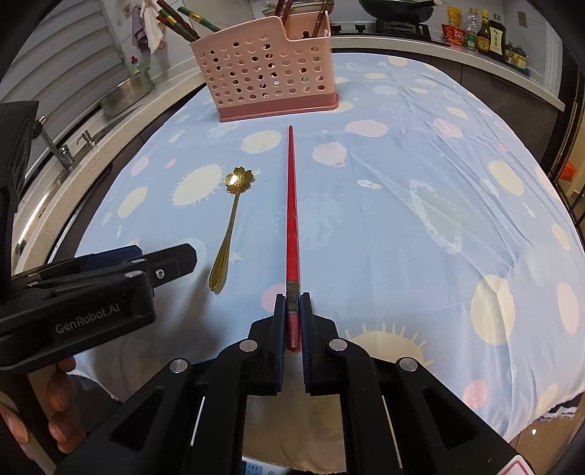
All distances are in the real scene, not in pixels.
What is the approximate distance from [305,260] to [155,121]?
53.2 cm

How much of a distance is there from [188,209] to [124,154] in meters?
0.348

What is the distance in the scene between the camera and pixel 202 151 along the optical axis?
259 mm

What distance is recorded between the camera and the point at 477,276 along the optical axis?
0.112 m

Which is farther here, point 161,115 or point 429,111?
point 161,115

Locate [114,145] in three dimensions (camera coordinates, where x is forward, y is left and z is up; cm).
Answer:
(32.4, 37.0, 20.8)

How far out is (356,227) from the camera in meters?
0.152

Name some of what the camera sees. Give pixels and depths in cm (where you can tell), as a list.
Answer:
- red chopstick (291, 204): 16.9 cm
- pink perforated utensil holder (270, 73): 22.9 cm
- gold flower-bowl spoon (230, 234): 17.1 cm
- wok (398, 9)
- metal bowl (128, 91): 52.9 cm

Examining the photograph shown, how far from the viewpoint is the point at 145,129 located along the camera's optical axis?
39.3 cm

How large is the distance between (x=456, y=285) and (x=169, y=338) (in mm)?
192

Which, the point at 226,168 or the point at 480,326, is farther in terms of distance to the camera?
the point at 226,168

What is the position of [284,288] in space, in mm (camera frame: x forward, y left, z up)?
(137, 6, -26)

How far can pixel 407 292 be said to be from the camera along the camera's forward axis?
0.393 ft

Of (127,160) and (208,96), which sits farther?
(208,96)

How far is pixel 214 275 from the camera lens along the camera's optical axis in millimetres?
150

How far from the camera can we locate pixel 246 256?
0.512 ft

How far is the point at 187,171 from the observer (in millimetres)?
241

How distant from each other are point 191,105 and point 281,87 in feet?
0.999
